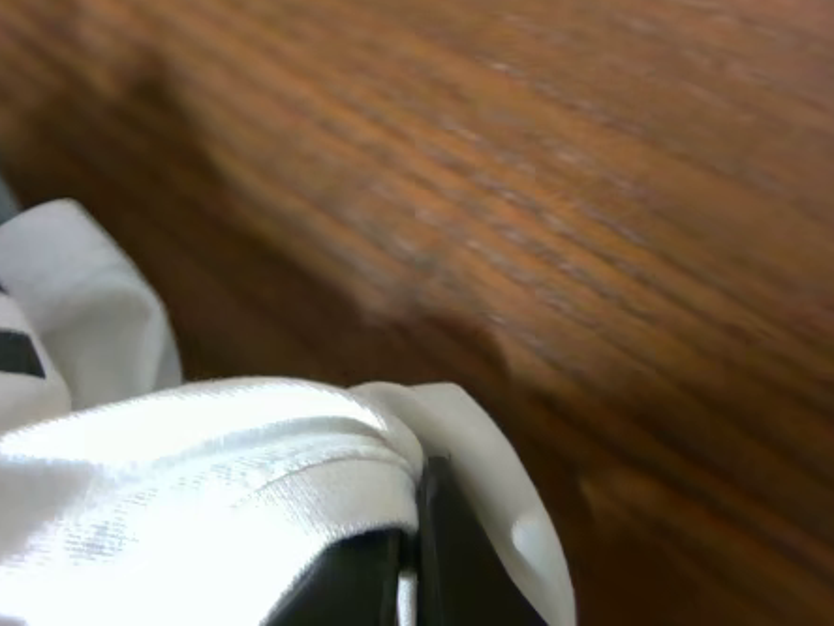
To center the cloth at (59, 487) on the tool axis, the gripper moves 55 millimetres to the left and 2 millimetres up.
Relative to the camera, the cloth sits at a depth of 96 millimetres.
